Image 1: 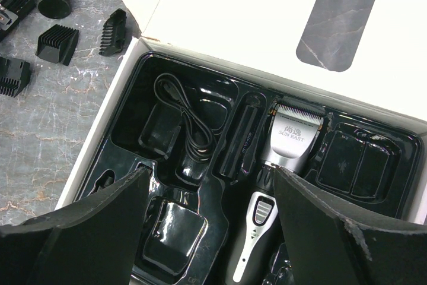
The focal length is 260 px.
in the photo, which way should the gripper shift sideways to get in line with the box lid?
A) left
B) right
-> B
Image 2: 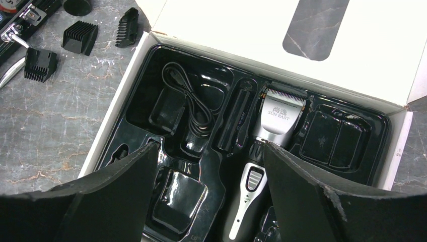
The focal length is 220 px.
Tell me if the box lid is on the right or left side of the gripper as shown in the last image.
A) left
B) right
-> B
